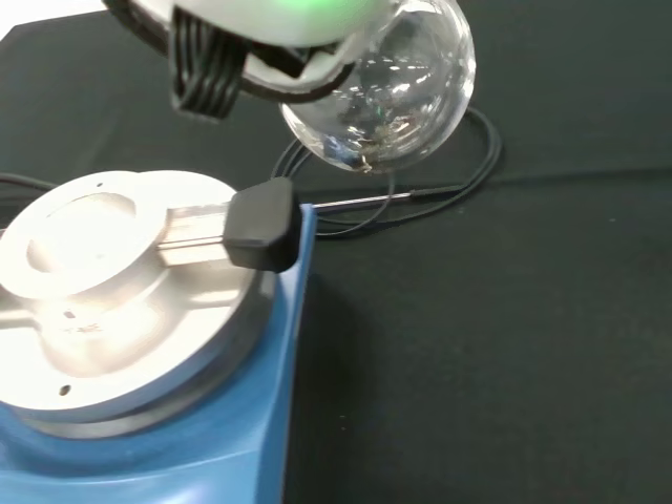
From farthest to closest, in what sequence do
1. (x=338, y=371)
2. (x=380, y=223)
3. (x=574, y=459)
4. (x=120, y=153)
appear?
(x=120, y=153) → (x=380, y=223) → (x=338, y=371) → (x=574, y=459)

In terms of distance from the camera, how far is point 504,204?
0.419m

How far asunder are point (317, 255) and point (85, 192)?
157 millimetres

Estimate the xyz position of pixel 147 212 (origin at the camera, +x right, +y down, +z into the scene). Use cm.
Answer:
(-8.4, -1.8, 28.2)

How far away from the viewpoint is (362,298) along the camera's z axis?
385mm

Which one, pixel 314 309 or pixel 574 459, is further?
pixel 314 309

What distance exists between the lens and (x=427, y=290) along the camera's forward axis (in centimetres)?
38.1

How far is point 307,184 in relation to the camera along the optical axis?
0.470 metres

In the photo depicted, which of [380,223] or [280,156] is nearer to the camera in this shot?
[380,223]

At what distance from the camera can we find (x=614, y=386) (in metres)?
0.318

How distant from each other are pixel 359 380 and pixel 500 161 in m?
0.196

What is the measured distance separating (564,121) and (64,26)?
57.1 cm

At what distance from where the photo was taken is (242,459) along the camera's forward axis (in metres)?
0.258

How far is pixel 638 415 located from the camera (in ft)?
1.005

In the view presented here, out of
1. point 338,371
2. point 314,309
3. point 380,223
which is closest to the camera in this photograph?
point 338,371

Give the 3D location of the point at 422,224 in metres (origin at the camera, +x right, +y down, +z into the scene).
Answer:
(0.055, -0.019, 0.420)

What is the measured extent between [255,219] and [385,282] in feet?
0.466

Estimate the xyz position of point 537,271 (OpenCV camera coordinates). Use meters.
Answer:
(0.116, 0.011, 0.376)

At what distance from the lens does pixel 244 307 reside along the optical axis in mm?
278

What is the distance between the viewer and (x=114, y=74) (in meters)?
0.638

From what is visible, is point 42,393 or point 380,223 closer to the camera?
point 42,393

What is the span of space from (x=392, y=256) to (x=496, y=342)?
9.0 cm

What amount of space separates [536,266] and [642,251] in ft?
0.195
